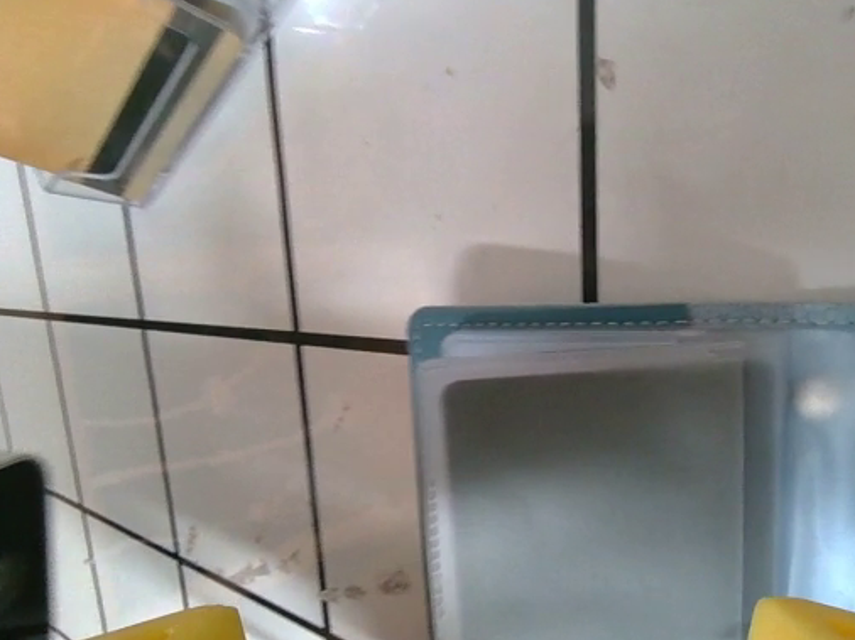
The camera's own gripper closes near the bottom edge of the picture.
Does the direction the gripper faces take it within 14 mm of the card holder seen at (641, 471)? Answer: No.
